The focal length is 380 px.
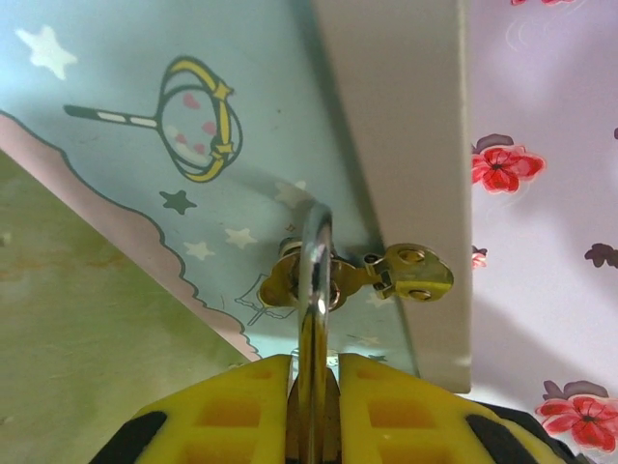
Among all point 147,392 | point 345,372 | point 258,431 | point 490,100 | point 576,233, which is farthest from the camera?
point 490,100

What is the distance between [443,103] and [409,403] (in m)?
0.05

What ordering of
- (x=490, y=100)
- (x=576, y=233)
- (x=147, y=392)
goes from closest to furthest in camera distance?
1. (x=147, y=392)
2. (x=576, y=233)
3. (x=490, y=100)

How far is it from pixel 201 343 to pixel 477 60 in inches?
23.94

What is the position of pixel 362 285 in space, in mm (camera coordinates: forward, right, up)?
(81, 11, -11)

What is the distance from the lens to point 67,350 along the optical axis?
8.5 cm

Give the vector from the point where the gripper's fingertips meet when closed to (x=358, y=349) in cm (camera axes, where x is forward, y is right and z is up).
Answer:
(1.6, 1.3, -0.5)

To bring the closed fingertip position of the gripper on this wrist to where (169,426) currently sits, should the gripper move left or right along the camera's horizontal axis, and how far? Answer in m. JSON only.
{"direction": "left", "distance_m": 0.023}

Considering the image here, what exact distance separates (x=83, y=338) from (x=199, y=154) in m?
0.06

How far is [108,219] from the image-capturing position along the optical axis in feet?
0.27

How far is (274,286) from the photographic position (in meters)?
0.08

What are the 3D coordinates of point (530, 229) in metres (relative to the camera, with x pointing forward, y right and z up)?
(0.537, 0.316, 0.003)

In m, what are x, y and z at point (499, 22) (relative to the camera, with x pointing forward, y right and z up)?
(0.561, 0.285, 0.312)

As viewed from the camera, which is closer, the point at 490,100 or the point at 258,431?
the point at 258,431

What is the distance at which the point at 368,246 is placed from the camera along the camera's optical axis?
75 millimetres

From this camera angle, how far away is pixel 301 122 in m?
0.06

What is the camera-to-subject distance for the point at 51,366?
8.2cm

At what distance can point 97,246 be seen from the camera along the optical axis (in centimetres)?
9.3

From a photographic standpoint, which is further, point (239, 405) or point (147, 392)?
point (147, 392)

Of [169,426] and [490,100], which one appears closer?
[169,426]

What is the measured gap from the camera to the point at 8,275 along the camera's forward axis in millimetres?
75

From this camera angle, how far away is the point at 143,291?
10.6cm

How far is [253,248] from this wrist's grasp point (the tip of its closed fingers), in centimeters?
3.2

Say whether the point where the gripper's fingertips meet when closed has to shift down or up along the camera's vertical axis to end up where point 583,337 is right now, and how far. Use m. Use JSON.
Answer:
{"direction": "down", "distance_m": 0.114}

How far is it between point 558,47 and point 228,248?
0.64 m

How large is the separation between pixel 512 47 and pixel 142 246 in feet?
2.09

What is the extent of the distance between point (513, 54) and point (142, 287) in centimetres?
63.0
